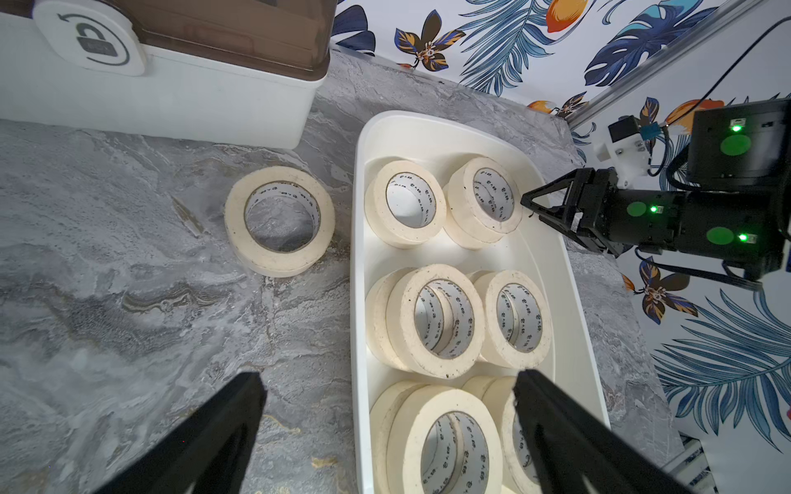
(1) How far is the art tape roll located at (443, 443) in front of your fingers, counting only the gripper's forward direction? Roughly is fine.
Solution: 5 inches
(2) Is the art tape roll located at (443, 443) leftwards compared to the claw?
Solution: no
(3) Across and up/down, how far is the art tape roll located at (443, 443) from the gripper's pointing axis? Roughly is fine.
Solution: right by 3 inches, down by 11 inches
